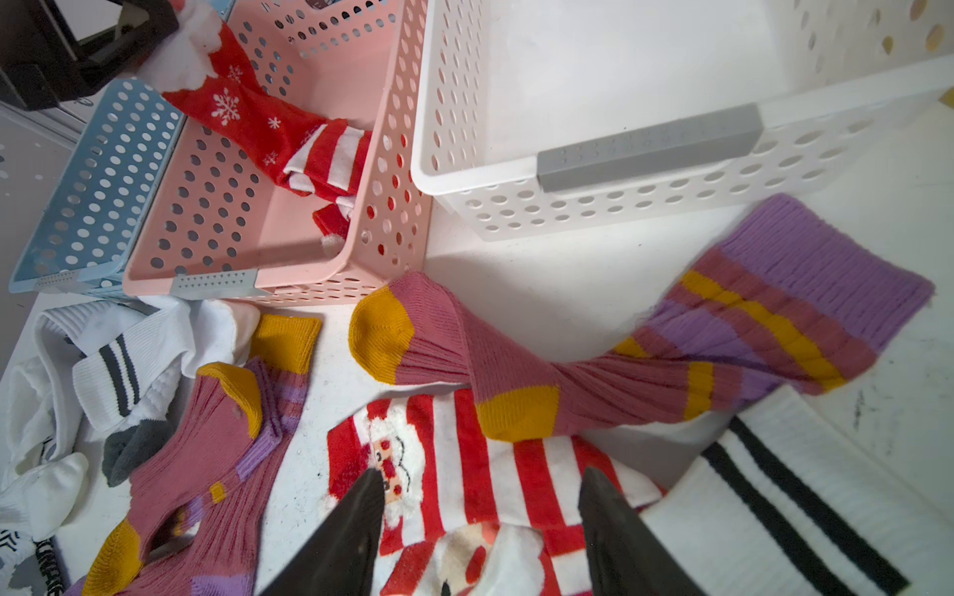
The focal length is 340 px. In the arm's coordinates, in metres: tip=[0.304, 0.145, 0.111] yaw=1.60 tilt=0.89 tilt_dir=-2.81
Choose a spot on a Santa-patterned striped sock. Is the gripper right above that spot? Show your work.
Santa-patterned striped sock: at (464, 454)
Where the gripper would land: (538, 464)
Gap right in the picture ≈ -0.041 m
Gap up in the picture ≈ 0.003 m
Picture right, in the arm's axes = (cos(yaw), sin(yaw)) = (cos(1.60), sin(1.60)) = (-0.029, 1.000)
Picture up, in the arm's axes = (-sin(yaw), cos(yaw)) = (-1.000, -0.029)
Move = gap right × picture right + gap up × picture up = -0.041 × (-0.029, 1.000) + 0.003 × (-1.000, -0.029) = (-0.002, -0.041) m
Target = tip + move = (0.304, 0.145) + (-0.002, -0.041) = (0.302, 0.104) m
Distance to move = √((-0.002)² + (-0.041)²) = 0.041 m
Lined up (within 0.02 m)? 0.041 ≥ 0.02, so no
